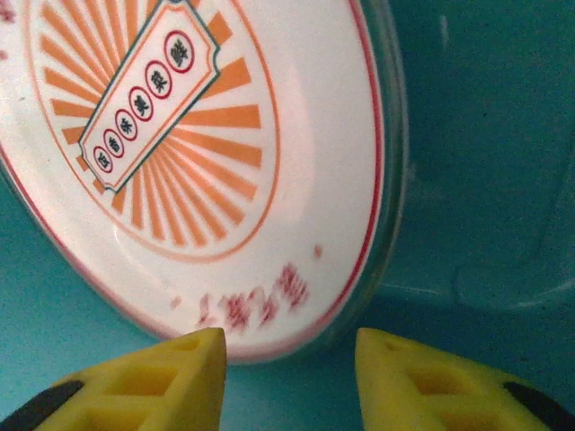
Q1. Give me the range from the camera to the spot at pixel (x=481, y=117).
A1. approx. 4.6 inches

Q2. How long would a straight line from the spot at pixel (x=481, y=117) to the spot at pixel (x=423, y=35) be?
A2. approx. 1.3 inches

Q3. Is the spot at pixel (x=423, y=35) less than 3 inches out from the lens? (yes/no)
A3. no

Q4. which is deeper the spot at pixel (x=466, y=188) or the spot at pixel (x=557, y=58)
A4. the spot at pixel (x=466, y=188)

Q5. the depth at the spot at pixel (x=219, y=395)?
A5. approx. 3.3 inches

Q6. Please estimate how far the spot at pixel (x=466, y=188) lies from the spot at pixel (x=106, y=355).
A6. approx. 6.5 inches

